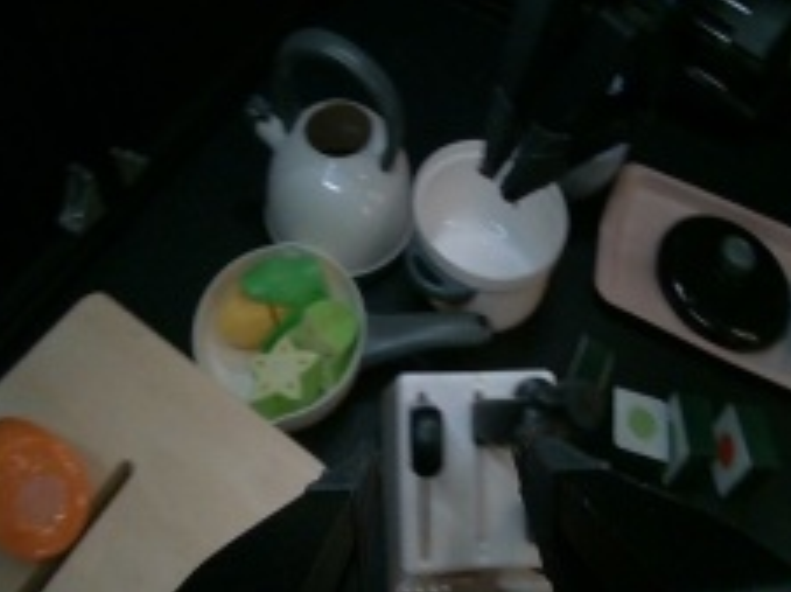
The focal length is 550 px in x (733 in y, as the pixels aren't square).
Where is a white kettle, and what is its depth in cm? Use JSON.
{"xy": [334, 173], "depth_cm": 39.8}
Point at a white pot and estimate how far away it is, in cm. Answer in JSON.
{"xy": [491, 250], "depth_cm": 43.5}
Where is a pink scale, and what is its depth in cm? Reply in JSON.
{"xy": [631, 246], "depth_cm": 46.4}
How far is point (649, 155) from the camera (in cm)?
52.0
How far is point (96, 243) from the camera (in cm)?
40.8
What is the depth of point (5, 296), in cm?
37.7
